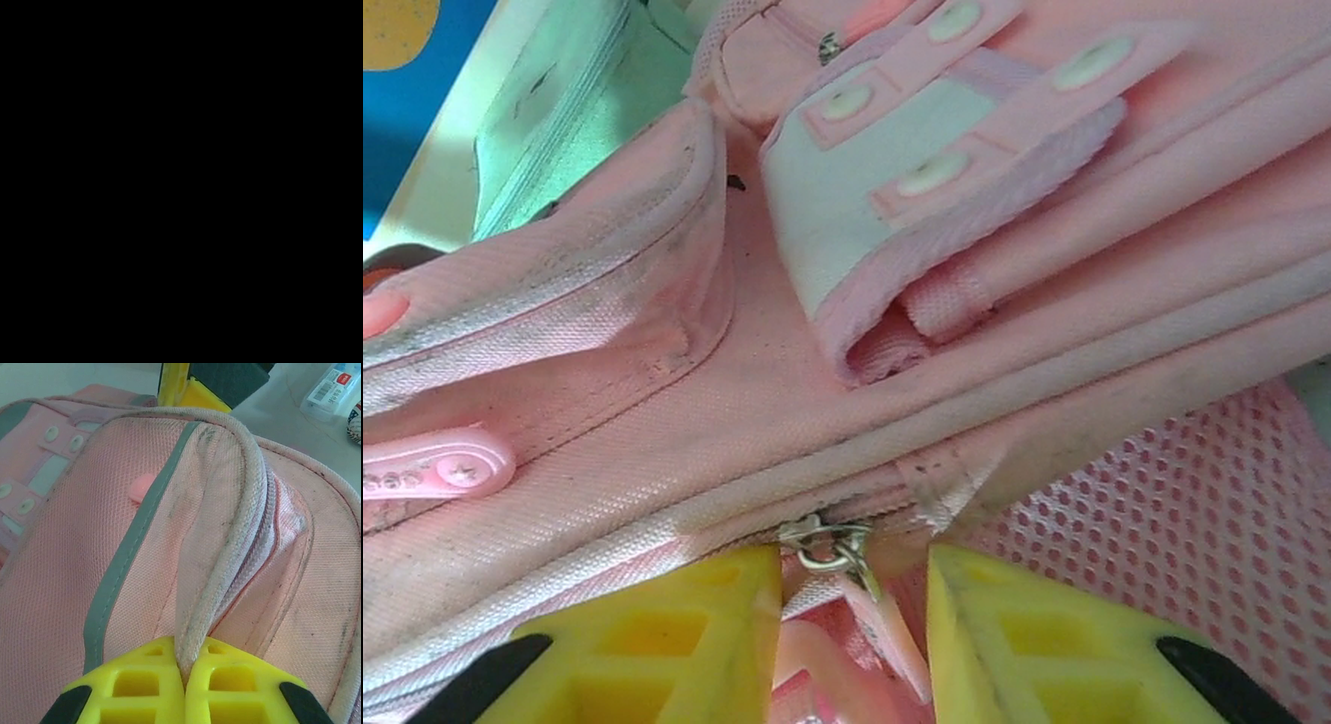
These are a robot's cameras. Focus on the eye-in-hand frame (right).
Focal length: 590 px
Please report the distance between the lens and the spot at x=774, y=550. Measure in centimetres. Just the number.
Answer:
8.8
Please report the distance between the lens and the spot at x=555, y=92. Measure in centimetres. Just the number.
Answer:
42.0
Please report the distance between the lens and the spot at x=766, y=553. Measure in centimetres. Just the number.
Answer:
8.5
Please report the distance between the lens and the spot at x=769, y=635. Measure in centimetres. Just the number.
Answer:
8.0
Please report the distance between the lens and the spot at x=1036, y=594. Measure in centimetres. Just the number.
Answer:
7.3
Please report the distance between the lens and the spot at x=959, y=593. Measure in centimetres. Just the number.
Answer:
7.4
